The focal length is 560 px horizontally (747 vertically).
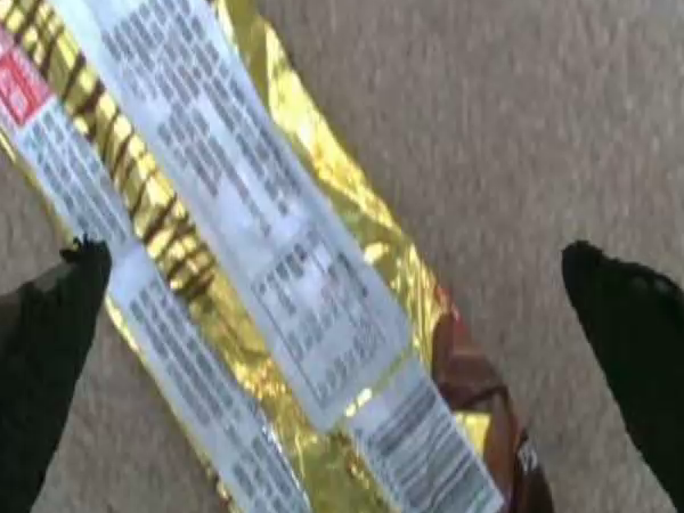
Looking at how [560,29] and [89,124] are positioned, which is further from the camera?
[560,29]

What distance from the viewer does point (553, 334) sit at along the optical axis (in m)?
0.163

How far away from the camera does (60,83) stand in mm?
141

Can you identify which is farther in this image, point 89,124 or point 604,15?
point 604,15

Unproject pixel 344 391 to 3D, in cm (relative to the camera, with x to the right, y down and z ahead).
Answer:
(0.1, 2.7, 14.9)

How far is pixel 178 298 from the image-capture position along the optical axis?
0.474ft

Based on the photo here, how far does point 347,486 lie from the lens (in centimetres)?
14.7

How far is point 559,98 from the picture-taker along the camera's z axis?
6.56 inches

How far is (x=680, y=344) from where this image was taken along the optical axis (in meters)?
0.096

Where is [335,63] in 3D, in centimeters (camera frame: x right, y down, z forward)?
(-0.2, -4.1, 16.0)

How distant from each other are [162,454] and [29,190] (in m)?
0.066

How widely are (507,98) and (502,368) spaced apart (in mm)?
58

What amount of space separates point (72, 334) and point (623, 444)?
14.8 centimetres

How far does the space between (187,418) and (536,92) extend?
12.0 cm

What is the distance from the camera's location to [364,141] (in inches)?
6.28

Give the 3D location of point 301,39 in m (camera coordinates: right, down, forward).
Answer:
(-0.012, -0.046, 0.159)

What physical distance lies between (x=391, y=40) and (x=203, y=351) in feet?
0.277

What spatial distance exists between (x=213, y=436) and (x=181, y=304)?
28 mm

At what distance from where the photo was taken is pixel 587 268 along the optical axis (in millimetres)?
119

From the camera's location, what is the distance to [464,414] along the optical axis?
0.150 meters
